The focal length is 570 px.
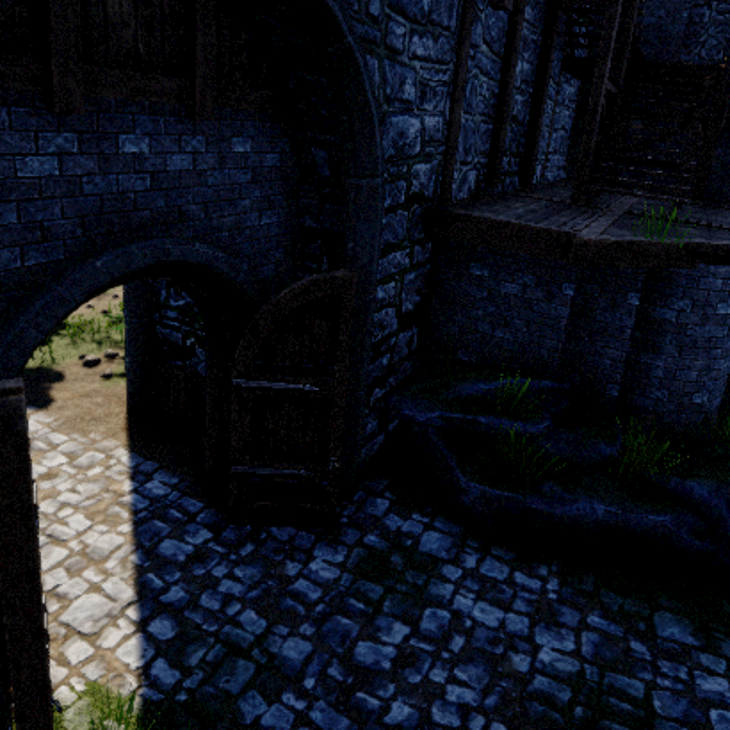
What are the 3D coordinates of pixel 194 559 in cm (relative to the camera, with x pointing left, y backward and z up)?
(197, -740, -223)

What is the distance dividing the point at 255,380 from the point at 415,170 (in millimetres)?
3612

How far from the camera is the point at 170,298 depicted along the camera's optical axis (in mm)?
9098

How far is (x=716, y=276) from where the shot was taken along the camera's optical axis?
26.0 ft

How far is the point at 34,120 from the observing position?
424cm

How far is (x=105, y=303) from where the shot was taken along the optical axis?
14.9 metres

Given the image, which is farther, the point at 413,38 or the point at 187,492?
the point at 187,492

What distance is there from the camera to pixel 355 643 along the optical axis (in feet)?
21.2

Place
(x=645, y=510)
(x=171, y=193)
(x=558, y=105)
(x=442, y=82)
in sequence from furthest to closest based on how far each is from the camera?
(x=558, y=105), (x=442, y=82), (x=645, y=510), (x=171, y=193)

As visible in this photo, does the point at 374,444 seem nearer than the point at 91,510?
No

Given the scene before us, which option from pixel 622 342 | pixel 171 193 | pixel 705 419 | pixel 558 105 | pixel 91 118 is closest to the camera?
pixel 91 118

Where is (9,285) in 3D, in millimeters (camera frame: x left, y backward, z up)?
(2680, -4543, 649)

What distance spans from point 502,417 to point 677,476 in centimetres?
240

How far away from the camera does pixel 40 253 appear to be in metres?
4.65

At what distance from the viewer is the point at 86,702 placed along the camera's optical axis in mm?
5825

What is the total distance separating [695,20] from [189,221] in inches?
617

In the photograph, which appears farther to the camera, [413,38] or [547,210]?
[547,210]

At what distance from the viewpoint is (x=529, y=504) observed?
7507 mm

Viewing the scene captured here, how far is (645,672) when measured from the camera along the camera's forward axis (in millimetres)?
5836

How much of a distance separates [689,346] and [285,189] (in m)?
6.44

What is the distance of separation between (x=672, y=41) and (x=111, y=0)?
1572cm

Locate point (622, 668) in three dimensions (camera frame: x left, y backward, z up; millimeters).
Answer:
(-2561, -5891, -2915)

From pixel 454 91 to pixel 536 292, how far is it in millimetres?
3308
